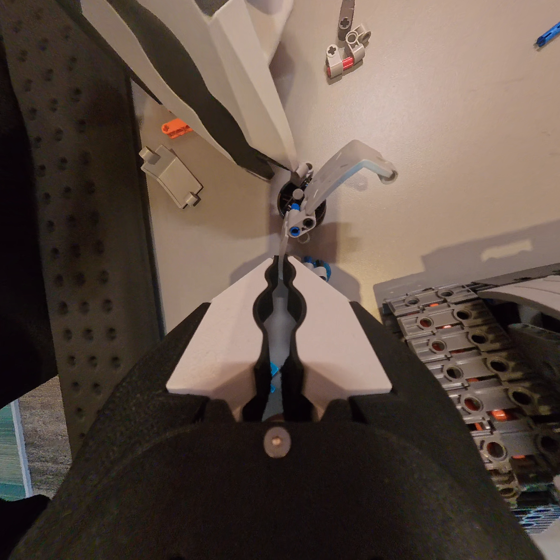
### At what distance from the camera does the black ribbed plastic wheel at pixel (x=286, y=198) appear in metres?
About 0.147 metres

### what is distance of the surface at (x=206, y=222) to the camera
In metres, please.
About 0.180 metres

### Find the distance between the surface at (x=232, y=144) and the camera. In metres, please.
About 0.124 metres

